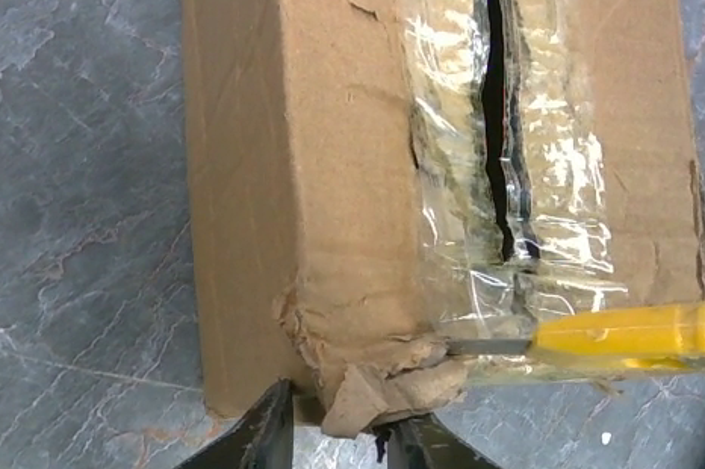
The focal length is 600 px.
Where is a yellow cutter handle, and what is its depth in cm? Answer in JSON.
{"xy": [673, 338], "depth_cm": 8.9}
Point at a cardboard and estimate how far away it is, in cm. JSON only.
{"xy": [300, 100], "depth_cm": 12.5}
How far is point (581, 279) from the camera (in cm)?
14.2
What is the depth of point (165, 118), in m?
0.24
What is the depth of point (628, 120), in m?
0.16
